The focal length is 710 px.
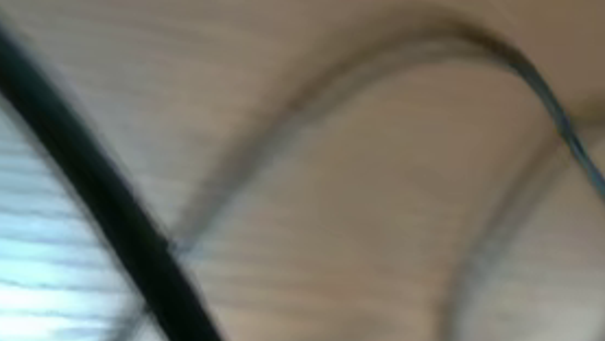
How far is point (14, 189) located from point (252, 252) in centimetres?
8.3

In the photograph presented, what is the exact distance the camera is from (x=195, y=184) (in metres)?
0.228

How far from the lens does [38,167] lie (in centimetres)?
20.5

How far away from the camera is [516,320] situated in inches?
12.64

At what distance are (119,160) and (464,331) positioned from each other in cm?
17.4

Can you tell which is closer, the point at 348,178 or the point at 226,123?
the point at 226,123

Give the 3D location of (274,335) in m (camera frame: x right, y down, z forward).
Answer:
(-0.011, 0.062, 0.266)

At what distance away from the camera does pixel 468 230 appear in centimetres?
28.8

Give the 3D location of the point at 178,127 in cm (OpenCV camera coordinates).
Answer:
(-3.9, -1.3, 21.8)

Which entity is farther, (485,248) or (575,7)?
(485,248)

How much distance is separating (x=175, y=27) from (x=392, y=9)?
0.239 ft

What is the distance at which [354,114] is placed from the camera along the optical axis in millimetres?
244

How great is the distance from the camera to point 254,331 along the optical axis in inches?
10.27

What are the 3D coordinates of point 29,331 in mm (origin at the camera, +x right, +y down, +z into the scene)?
(-87, 51, 223)

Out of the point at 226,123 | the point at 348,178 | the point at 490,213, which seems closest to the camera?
the point at 226,123

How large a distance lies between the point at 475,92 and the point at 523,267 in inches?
3.57

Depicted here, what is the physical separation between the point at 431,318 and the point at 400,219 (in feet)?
0.175

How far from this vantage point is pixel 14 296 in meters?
0.216

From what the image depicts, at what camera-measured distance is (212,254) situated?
0.241 m

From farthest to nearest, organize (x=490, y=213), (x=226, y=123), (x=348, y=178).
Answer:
(x=490, y=213) → (x=348, y=178) → (x=226, y=123)

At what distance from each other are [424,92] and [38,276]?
0.143 m

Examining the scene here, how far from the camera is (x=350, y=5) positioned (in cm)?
22.8
